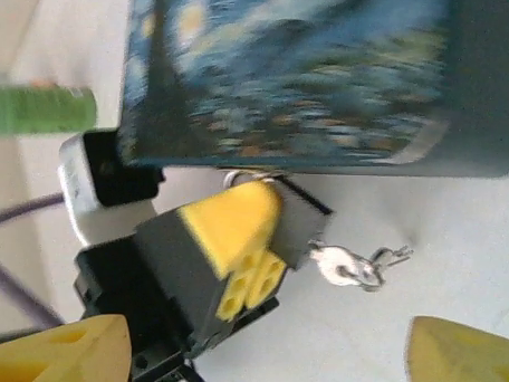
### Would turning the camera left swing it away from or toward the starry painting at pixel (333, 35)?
away from

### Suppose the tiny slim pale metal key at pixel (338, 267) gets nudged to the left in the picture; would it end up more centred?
yes

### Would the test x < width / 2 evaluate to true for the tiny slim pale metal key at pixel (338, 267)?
no

